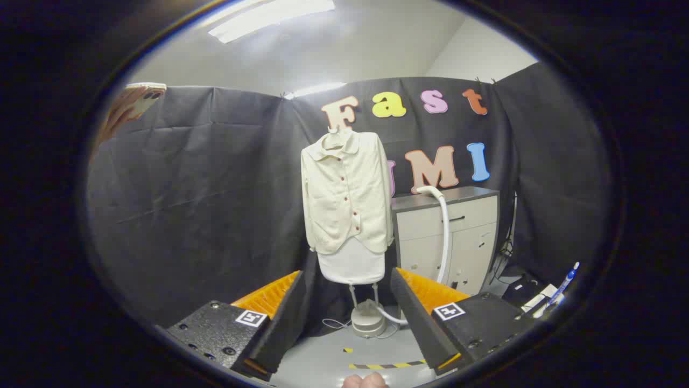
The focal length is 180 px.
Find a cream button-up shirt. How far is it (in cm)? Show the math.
Location: (345, 174)
Opposite edges: (302, 195), (390, 190)
Size in pixels = sqrt((390 - 302)**2 + (195 - 190)**2) = 88 px
True size ~ 42.4 cm
Depth = focal length * true size / size in pixels = 180 * 42.4 / 88 = 86.7 cm
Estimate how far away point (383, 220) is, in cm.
75.1
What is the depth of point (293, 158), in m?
1.07
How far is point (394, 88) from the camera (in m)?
0.98
